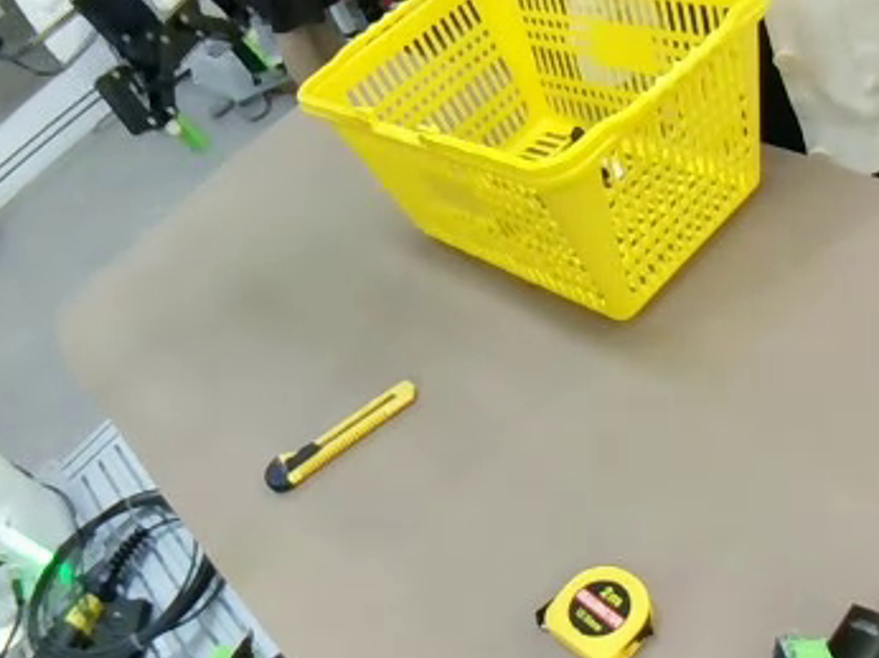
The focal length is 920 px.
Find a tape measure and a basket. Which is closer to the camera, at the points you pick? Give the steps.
Tape measure: at (598, 616), depth ≈ 53.4 cm
Basket: at (552, 107), depth ≈ 91.2 cm
Compare the depths: 53.4 < 91.2
Answer: tape measure
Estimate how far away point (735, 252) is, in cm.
71.9
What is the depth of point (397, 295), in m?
0.842
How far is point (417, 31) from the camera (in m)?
0.819
